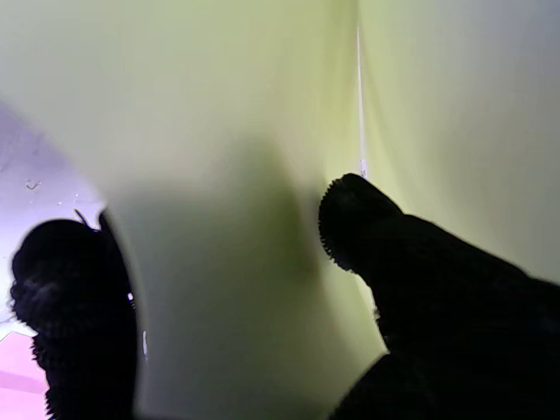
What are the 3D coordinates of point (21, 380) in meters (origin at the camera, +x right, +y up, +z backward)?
(-0.137, -0.090, -0.164)

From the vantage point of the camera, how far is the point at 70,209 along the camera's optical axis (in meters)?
0.14

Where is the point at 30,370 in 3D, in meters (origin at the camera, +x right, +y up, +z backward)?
(-0.133, -0.085, -0.165)

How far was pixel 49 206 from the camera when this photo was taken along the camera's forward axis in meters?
0.13

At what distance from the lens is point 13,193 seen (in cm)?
12.0

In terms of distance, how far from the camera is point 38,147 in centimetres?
11.9

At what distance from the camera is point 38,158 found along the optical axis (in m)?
0.12

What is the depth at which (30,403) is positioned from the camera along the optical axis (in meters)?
0.18

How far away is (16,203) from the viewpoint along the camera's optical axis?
0.12 meters

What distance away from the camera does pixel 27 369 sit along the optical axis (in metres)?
0.16

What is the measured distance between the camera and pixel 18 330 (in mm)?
149
